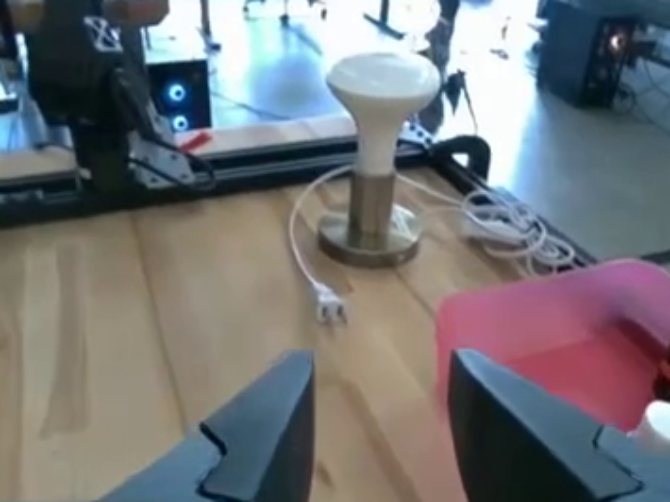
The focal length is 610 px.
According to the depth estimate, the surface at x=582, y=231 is 2.3m from the camera.
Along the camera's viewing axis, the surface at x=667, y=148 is 3.0m out.
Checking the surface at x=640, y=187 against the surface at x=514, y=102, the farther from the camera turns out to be the surface at x=514, y=102.
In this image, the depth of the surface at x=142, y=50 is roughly 1.6m.
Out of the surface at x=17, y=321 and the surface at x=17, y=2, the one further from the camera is the surface at x=17, y=2.
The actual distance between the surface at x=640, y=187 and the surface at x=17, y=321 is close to 2.7m.
